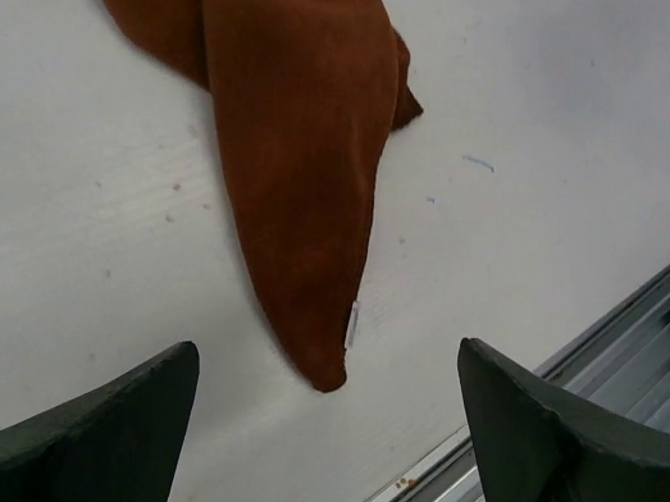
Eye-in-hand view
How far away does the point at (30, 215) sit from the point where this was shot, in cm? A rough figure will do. 21 centimeters
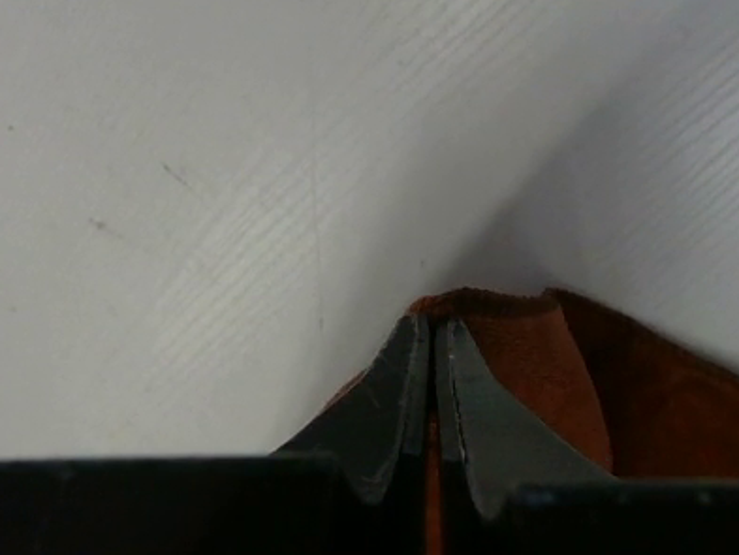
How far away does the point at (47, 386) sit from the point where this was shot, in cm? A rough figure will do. 35 centimeters
